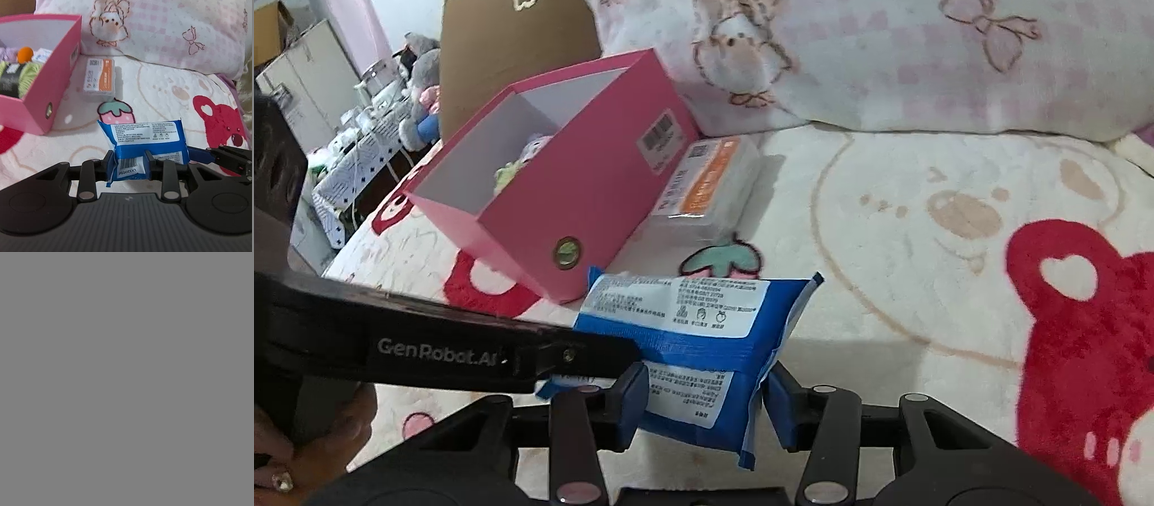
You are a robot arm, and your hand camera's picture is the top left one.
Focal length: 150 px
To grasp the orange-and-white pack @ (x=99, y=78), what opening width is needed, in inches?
2.2
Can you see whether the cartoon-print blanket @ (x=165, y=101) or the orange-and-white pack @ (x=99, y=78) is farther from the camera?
cartoon-print blanket
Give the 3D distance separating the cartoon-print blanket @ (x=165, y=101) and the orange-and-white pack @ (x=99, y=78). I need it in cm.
13.9
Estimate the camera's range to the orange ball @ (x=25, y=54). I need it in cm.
22.8
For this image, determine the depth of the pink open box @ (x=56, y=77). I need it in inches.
7.5
